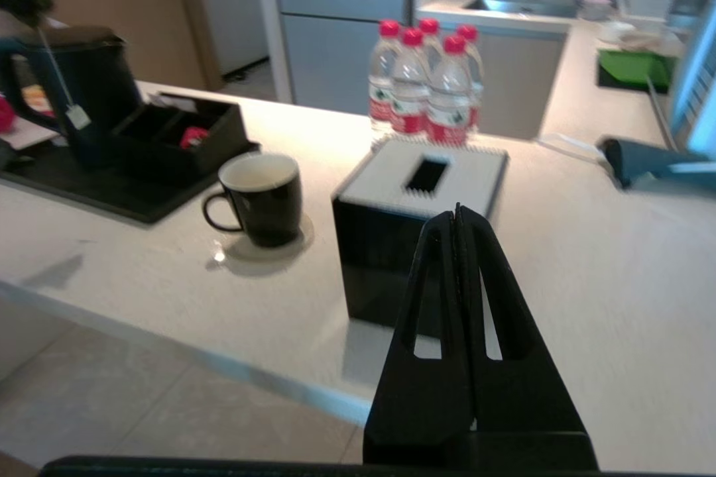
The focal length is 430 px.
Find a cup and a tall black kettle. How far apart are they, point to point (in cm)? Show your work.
Cup: at (258, 176), depth ≈ 54.3 cm
Tall black kettle: at (87, 48), depth ≈ 60.8 cm
Difference across the image ≈ 33.5 cm
Depth difference = 60.8 - 54.3 = 6.5 cm
Total distance = sqrt(difference across the image^2 + depth difference^2) = sqrt(33.5^2 + 6.5^2) = 34.1 cm
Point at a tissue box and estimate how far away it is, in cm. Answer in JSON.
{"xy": [414, 177], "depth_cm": 39.7}
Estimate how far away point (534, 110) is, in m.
1.768
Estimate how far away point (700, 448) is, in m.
0.355
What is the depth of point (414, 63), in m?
0.625
